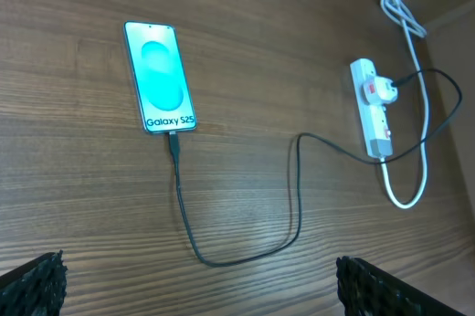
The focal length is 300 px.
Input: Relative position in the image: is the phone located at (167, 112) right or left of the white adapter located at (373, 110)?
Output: left
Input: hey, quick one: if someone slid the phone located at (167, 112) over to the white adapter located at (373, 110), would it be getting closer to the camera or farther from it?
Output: farther
